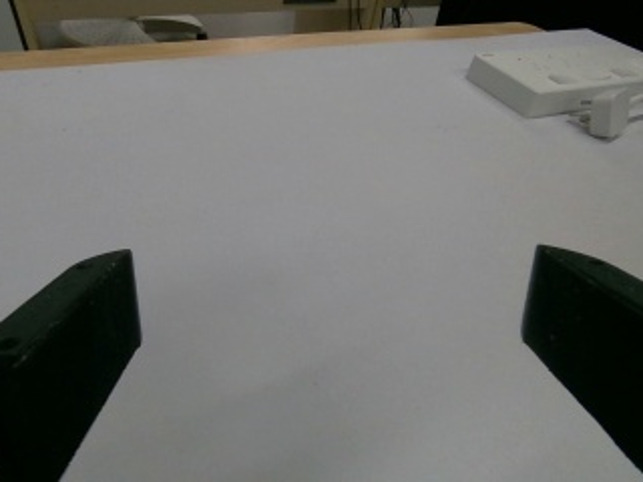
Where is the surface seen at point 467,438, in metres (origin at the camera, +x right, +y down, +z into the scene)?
(0.057, 0.078, 0.177)

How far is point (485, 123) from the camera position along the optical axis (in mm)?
386

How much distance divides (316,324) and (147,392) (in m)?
0.079

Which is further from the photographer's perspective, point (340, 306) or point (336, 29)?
point (336, 29)

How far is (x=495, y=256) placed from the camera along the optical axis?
0.261 meters

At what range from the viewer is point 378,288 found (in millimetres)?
228

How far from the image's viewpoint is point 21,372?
0.187ft

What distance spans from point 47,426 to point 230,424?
110mm

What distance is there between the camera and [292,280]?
0.223 meters

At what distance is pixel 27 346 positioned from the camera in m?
0.059

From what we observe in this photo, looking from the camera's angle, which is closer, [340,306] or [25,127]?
[340,306]

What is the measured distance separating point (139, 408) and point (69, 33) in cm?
188.0

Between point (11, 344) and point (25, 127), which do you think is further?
point (25, 127)

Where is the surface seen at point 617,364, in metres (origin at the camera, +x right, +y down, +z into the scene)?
(0.049, 0.021, 0.076)

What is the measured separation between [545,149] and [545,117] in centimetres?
6.4

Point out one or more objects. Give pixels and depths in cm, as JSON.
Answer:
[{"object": "strip", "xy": [577, 81], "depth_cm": 42.3}]

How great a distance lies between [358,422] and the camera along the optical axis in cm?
17.4

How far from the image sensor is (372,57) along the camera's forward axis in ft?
1.515
